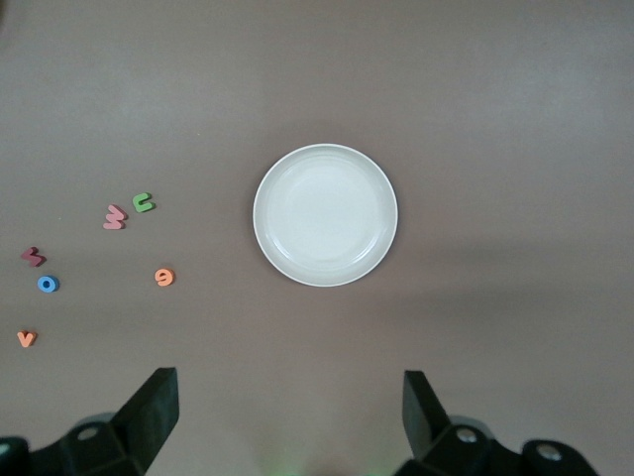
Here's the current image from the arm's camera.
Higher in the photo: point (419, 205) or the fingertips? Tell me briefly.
In the photo, point (419, 205) appears higher than the fingertips.
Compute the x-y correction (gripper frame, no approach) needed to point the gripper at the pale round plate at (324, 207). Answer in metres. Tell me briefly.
Move 0.021 m right and 0.060 m up.
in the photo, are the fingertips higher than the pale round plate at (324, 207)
No.
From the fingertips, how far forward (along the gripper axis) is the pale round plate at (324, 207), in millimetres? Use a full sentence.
The pale round plate at (324, 207) lies ahead of the gripper tips, along the gripper axis, by 389 mm.
